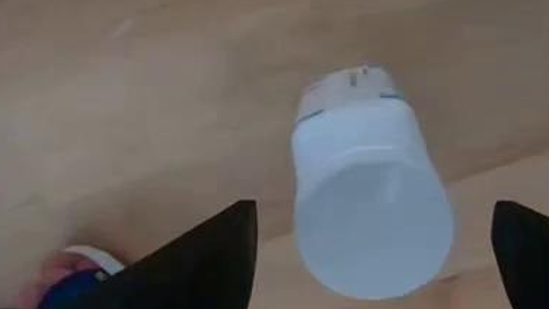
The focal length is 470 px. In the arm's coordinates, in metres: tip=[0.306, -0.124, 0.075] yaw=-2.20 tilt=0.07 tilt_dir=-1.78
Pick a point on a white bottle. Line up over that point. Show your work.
White bottle: pixel (373, 212)
Going straight down, the gripper lands at: (379, 222)
Offset right in the picture ≈ 0.000 m
Offset up in the picture ≈ 0.002 m
Picture right, in the arm's axes = (cos(yaw), sin(yaw)) = (cos(-2.20), sin(-2.20)) = (-0.589, -0.808)
Picture up, in the arm's axes = (-sin(yaw), cos(yaw)) = (0.808, -0.589)
Move = offset right × picture right + offset up × picture up = 0.000 × (-0.589, -0.808) + 0.002 × (0.808, -0.589) = (0.002, -0.001) m
Target = tip + move = (0.306, -0.124) + (0.002, -0.001) = (0.308, -0.125) m
Length of the move = √(0.002² + (-0.001)²) = 0.002 m
Lined up before the move (within 0.02 m)? 0.002 < 0.02, so yes
